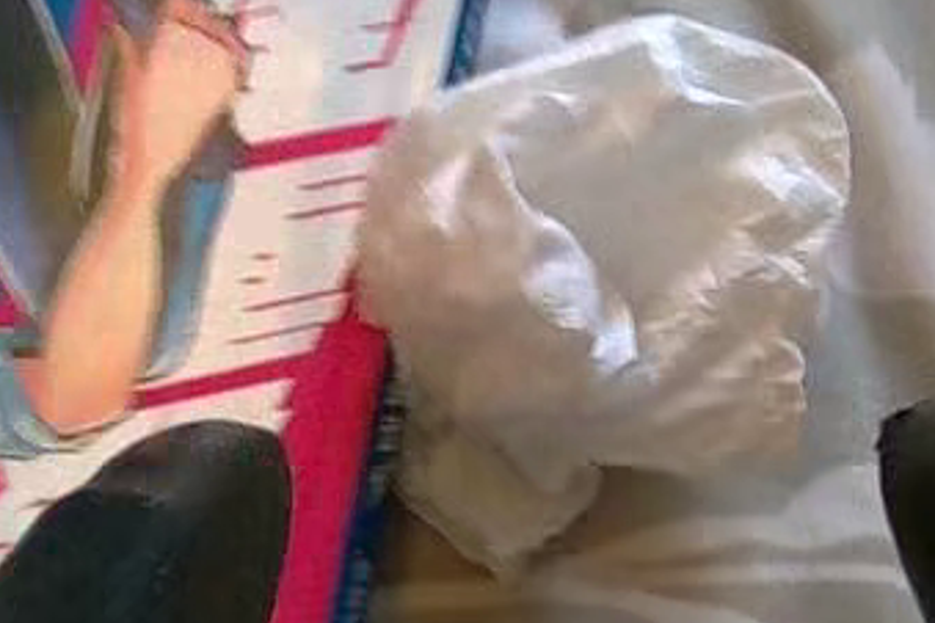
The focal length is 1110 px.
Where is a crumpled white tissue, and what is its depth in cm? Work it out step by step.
Location: (613, 271)
Endpoints: (398, 365), (848, 183)
Size in pixels = sqrt((848 - 398)^2 + (365 - 183)^2) = 485 px
True size: about 5.8 cm
Distance = focal length * true size / size in pixels = 1110 * 5.8 / 485 = 13.3 cm
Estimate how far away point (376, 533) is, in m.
0.14
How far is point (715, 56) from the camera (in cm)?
12.3
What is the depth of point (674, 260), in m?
0.13
